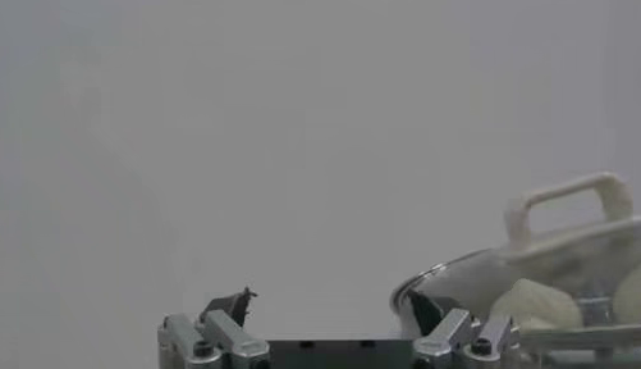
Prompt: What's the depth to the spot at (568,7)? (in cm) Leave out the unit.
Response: 72.2

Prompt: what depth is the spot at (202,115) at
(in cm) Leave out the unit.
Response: 58.6

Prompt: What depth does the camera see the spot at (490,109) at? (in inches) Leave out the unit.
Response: 26.6

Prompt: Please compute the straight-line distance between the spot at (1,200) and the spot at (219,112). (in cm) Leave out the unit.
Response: 30.7

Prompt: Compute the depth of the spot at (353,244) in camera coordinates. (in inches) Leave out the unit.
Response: 24.4

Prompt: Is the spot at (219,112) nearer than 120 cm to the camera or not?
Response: Yes

